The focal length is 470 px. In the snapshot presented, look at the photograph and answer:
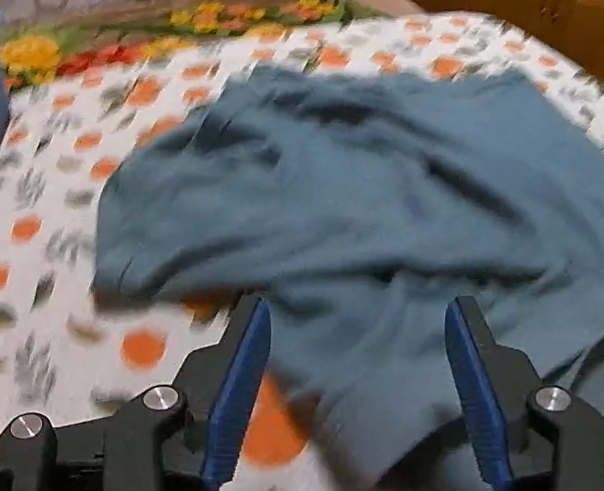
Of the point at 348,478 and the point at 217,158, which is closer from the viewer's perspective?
the point at 348,478

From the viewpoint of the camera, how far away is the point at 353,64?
376mm

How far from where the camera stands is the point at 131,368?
192 mm

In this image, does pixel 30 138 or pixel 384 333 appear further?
pixel 30 138

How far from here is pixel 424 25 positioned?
0.440 m

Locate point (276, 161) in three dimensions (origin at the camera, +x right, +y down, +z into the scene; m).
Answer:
(-0.015, -0.048, 0.269)

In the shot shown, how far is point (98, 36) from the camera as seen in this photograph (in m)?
1.100

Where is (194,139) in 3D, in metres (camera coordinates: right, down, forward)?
(-0.068, -0.065, 0.284)

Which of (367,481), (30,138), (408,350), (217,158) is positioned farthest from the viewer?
(30,138)

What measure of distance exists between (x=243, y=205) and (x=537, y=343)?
159mm

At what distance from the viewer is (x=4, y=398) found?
0.583ft

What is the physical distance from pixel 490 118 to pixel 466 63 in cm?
10.9

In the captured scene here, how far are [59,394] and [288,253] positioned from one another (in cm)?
12.7

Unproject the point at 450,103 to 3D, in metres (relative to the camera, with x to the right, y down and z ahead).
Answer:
(0.106, -0.101, 0.316)

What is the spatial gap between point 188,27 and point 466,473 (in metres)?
1.233

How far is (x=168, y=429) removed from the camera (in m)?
0.074

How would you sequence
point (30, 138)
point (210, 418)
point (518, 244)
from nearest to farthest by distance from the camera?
point (210, 418)
point (518, 244)
point (30, 138)

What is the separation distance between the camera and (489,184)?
0.799 feet

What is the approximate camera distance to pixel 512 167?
25.7 centimetres

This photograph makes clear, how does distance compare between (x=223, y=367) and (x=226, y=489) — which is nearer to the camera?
(x=223, y=367)

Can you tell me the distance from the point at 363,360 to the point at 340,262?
51 mm

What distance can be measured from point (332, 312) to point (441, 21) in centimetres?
39.1

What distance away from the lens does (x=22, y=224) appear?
0.830 ft
